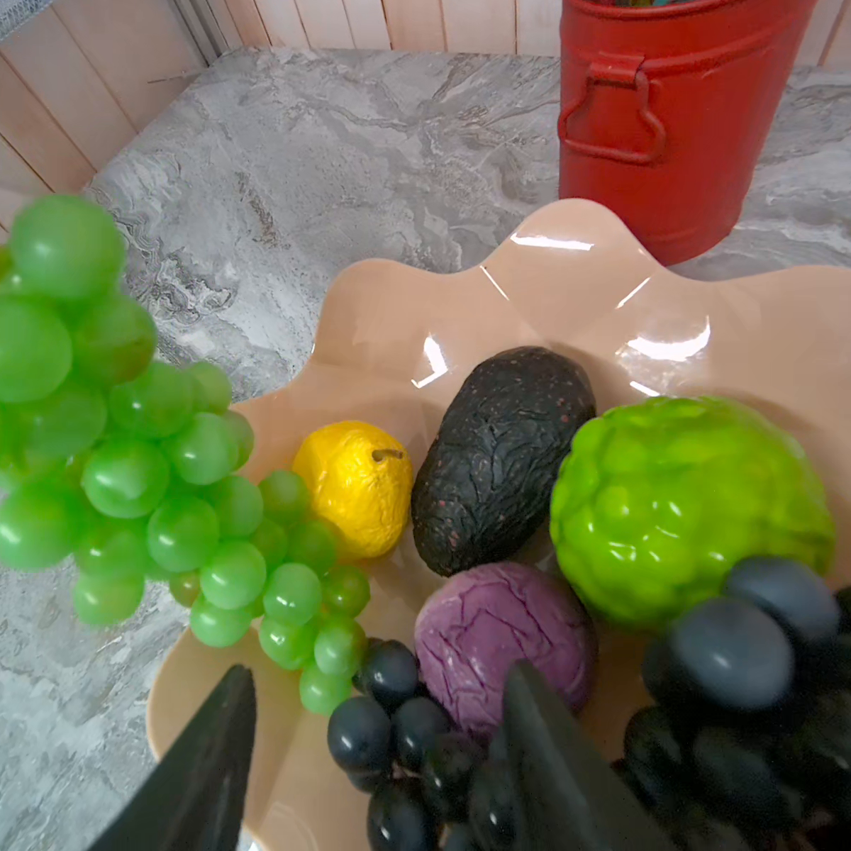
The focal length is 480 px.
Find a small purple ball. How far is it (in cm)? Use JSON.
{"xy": [504, 613], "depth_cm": 14.2}
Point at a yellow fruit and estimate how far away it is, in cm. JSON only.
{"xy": [353, 465], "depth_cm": 16.7}
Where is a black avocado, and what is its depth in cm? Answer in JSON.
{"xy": [523, 403], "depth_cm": 16.7}
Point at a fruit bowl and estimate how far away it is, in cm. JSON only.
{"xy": [798, 341], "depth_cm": 15.5}
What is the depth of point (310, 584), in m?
0.14
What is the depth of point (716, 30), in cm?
16.4
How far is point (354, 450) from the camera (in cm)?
17.0
